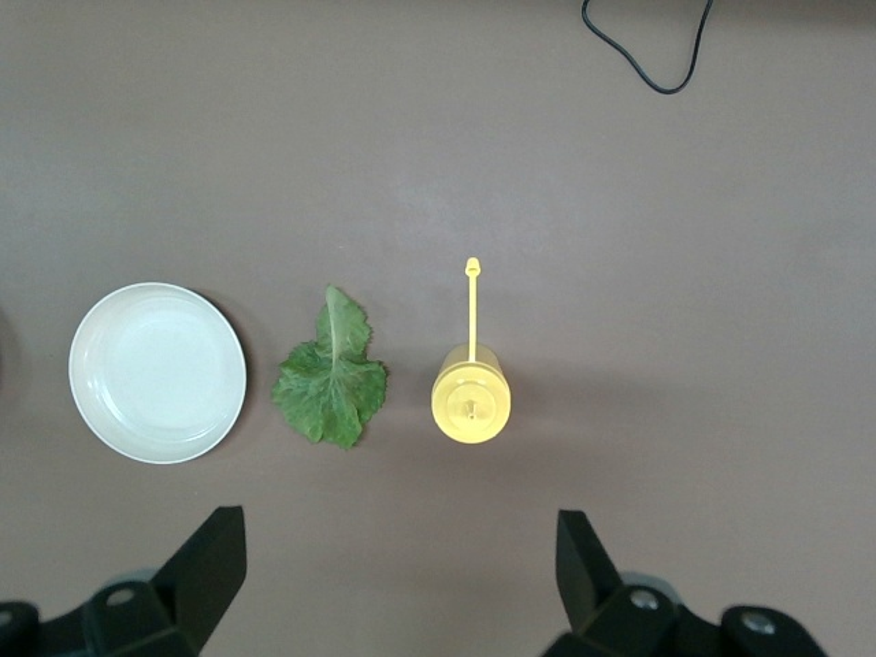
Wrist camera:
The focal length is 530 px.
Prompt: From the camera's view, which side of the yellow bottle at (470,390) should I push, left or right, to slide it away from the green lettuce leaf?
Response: left

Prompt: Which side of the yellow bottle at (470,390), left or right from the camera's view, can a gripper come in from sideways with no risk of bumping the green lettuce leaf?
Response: right

